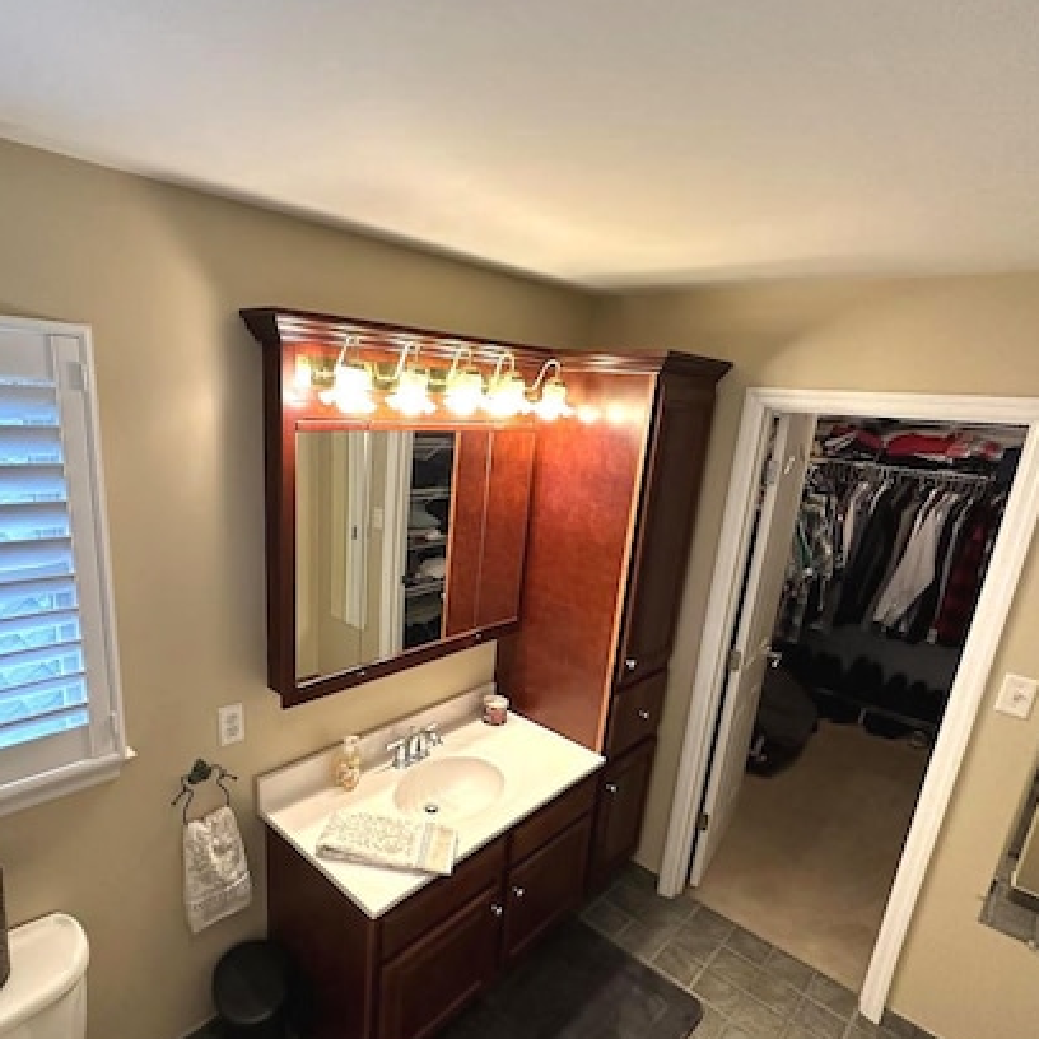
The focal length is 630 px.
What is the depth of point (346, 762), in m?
1.999
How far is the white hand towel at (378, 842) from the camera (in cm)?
175.6
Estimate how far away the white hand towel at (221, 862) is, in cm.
174.8
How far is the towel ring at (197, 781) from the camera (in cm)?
171.1
